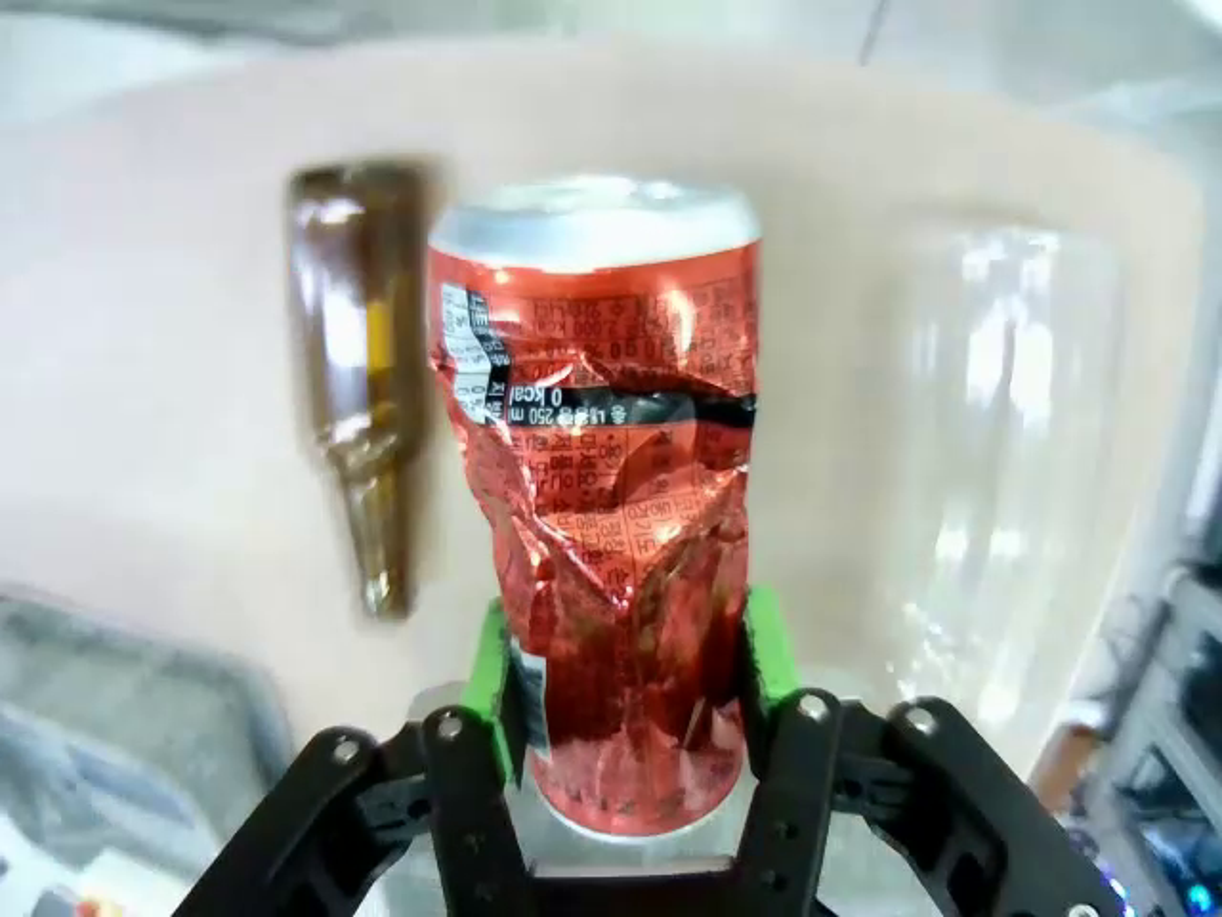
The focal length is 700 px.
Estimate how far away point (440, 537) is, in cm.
31.3
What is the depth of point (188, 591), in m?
0.346
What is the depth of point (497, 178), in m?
0.250
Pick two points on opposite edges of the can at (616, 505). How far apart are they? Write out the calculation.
Actual size ≈ 4.3 cm
Endpoints: (480, 503), (745, 508)
Apparent size = √((745 - 480)² + (508 - 503)²) = 265 px
